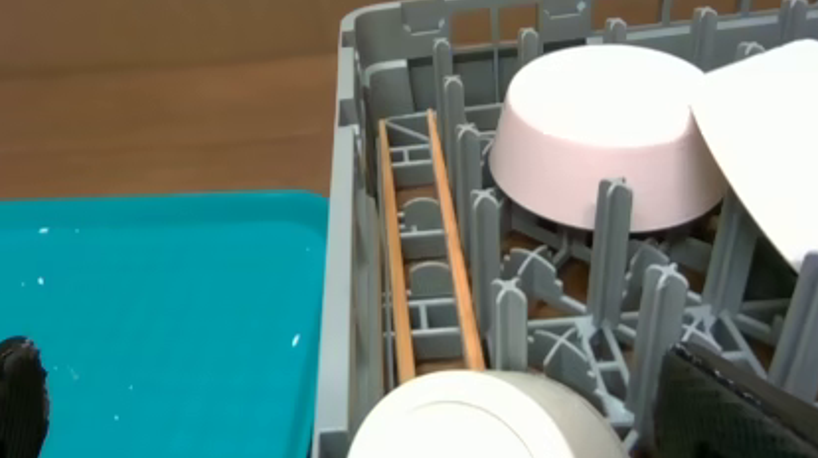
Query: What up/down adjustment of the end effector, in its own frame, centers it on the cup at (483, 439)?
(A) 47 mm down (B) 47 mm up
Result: A
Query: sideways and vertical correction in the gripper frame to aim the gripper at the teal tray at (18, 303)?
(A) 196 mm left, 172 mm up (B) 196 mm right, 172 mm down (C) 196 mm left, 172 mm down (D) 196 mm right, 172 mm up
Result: C
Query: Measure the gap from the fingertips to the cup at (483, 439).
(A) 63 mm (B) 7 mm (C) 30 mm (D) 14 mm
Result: A
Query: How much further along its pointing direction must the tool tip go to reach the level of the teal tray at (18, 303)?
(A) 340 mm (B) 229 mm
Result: B
